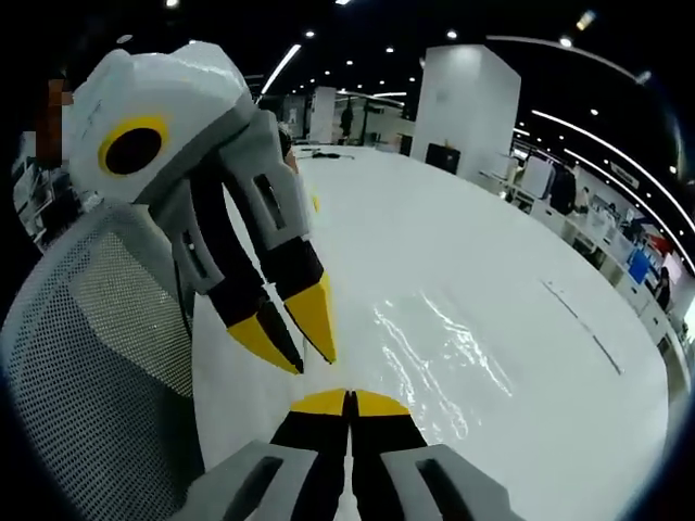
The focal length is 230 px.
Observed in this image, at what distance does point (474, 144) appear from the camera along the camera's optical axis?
6.103 feet

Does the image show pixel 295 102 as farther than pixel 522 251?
Yes

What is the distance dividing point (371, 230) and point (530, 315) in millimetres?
313

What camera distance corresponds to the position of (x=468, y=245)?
1.382ft

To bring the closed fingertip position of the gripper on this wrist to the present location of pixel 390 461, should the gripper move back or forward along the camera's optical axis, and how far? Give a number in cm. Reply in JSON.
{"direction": "back", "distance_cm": 7.8}

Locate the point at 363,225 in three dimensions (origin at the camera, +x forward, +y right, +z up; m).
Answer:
(0.421, 0.028, 0.093)

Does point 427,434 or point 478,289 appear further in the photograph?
point 478,289

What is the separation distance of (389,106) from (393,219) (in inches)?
211.93

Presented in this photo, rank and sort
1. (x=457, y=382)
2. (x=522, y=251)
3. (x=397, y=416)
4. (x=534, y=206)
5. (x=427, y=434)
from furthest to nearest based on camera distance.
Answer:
(x=534, y=206) → (x=522, y=251) → (x=457, y=382) → (x=427, y=434) → (x=397, y=416)

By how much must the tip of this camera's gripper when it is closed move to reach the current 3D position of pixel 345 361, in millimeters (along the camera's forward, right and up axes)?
(72, -13, -24)

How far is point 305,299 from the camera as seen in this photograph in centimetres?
11.3

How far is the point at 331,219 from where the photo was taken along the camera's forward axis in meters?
0.425

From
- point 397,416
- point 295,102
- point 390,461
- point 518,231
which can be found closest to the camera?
point 390,461

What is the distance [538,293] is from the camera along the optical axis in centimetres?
32.3

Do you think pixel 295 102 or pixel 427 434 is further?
pixel 295 102

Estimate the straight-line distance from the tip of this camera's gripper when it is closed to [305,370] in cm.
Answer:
8.2

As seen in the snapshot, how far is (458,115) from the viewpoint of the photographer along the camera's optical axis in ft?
5.978

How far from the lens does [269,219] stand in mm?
102

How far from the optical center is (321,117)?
4.563 m

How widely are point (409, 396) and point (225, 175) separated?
0.692 ft

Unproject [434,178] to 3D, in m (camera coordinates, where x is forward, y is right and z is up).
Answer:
(0.935, 0.397, 0.443)

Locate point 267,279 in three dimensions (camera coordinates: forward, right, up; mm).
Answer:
(112, -41, -2)

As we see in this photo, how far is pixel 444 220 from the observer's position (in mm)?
509

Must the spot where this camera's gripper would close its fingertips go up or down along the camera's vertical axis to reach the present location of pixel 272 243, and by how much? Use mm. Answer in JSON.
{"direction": "up", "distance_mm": 70}

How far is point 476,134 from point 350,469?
2673 millimetres

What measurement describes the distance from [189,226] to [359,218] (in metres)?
0.372

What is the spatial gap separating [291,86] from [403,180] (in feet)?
18.666
